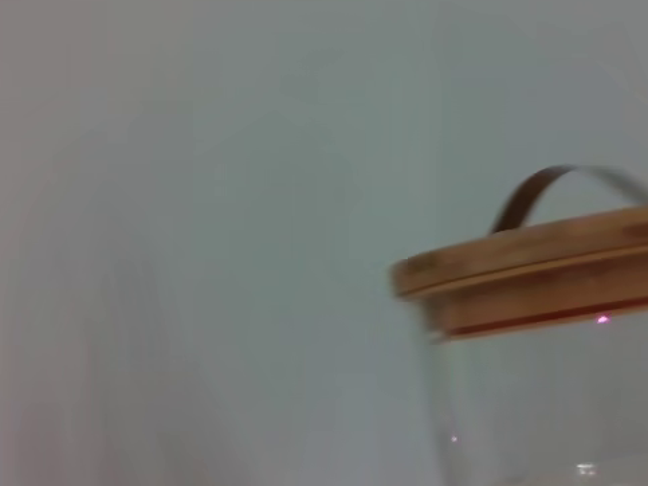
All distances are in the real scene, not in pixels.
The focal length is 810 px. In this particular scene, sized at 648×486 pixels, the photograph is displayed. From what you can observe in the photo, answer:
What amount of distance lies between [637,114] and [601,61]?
0.107 ft

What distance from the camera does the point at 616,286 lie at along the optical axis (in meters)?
0.263

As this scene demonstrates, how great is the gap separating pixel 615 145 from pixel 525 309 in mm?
164

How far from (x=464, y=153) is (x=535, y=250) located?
165 millimetres

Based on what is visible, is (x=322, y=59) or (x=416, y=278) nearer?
(x=416, y=278)

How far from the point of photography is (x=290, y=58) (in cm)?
44.6

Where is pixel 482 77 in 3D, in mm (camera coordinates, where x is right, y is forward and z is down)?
(82, 418, -86)

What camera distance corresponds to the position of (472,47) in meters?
0.420

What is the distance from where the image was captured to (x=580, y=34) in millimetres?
406

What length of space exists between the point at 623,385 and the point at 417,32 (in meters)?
0.209

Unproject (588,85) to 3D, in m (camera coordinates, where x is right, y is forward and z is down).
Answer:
(0.133, 0.403, -0.079)

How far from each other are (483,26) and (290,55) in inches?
4.14

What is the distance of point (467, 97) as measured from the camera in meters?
0.420

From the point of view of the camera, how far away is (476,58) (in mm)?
419

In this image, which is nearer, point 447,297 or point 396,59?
point 447,297

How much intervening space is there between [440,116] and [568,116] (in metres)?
0.065

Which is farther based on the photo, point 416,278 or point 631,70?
point 631,70

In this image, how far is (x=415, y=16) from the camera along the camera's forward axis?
42.7 cm

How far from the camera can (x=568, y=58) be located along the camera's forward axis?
0.406 metres

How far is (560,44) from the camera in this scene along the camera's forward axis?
1.337ft

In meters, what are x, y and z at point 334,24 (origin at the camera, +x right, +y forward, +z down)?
(0.006, 0.434, -0.116)
